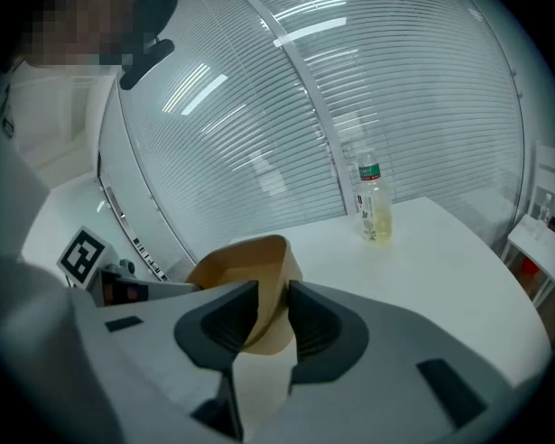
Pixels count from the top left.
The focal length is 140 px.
Which one's further back, the spot at (343, 224) or the spot at (359, 256)? Answer in a sentence.
The spot at (343, 224), it's more distant.
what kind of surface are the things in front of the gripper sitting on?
a smooth white tabletop
In this picture, how far from the camera is the container at pixel (251, 260)? I need it in cm. Tell me briefly.
Approximately 16.7cm.
What depth does the camera see the spot at (385, 133) at? I need it in cm. Tell me briefly.
Depth: 29.9cm.
Tell me how far into the scene the spot at (330, 97) sits, measured from the camera. I need it in cm. Answer in a sentence.
Its depth is about 29.6cm.
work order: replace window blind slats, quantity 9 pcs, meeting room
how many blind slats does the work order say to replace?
the work order says to replace 9 pcs.
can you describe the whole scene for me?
a gripper with dark fingers is reaching over a white table that has a tan open container and a bottle of pale yellow liquid on it. behind the table are large glass panels with white blinds. there's a black and white square marker on the left and a white chair off to the right.
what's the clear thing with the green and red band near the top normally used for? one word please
drinking
